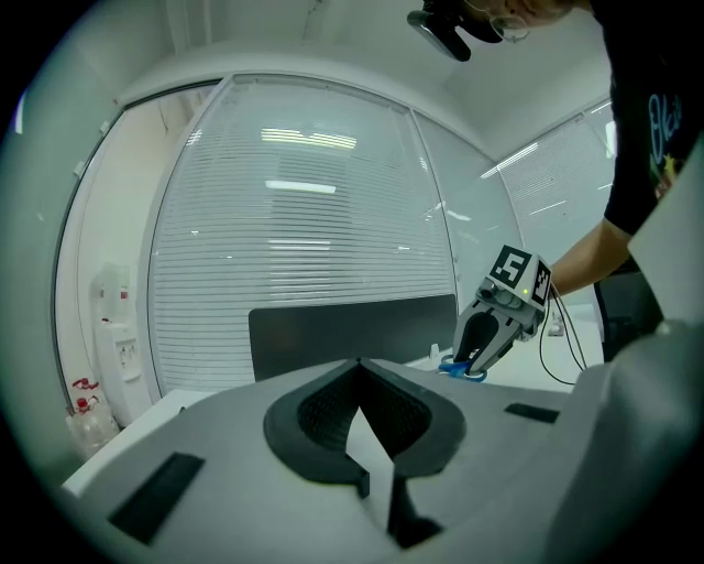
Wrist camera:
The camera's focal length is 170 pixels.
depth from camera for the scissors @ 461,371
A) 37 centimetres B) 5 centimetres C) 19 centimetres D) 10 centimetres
C
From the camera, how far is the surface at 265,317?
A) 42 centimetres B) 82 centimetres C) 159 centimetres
A
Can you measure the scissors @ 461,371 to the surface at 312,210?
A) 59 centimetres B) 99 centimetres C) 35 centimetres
A
